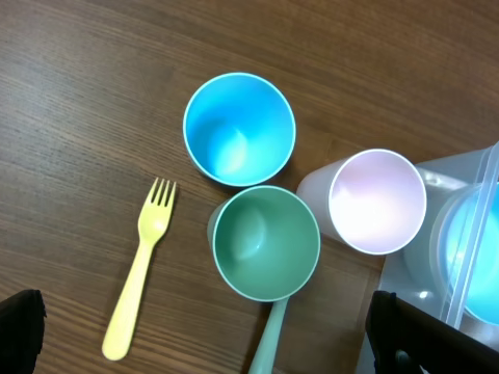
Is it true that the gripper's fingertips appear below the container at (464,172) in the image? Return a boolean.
True
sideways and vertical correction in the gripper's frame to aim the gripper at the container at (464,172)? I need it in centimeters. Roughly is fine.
Right 20cm and down 3cm
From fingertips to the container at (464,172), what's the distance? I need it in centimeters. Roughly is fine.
27cm
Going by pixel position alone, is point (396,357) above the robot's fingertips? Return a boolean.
False
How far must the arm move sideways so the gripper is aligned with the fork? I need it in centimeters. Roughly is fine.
Left 4cm
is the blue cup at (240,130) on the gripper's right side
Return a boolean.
True
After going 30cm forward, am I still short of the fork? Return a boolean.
False
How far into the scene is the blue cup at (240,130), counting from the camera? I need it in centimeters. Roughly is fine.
31cm
